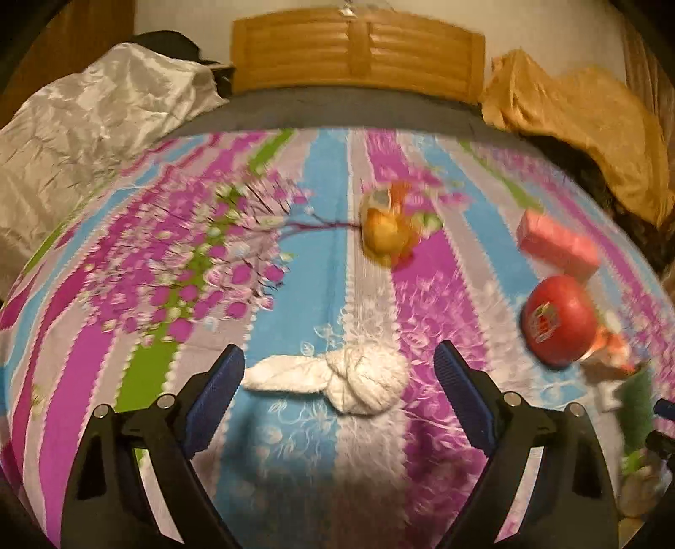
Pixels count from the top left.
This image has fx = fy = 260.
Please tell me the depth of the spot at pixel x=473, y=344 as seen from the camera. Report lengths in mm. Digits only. 187
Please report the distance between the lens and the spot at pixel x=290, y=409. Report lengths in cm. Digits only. 15.0
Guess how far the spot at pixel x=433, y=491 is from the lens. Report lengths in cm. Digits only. 11.0
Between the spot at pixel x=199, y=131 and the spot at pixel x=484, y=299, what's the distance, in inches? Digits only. 34.1
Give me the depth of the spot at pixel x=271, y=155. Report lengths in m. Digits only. 0.434
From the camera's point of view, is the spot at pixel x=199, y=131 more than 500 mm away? Yep
